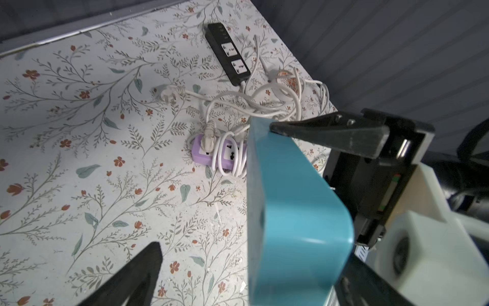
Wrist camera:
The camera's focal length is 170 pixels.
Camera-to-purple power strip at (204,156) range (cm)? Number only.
33.7
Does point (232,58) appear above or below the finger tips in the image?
above
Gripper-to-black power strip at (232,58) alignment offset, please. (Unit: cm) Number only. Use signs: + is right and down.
(-3.0, -9.2)
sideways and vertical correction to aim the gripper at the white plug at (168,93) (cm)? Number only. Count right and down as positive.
(-15.6, -3.0)
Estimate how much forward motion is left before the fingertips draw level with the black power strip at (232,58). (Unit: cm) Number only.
43.7
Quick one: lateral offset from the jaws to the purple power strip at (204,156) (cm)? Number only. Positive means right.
-7.9
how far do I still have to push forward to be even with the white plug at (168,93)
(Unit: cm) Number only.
30.3
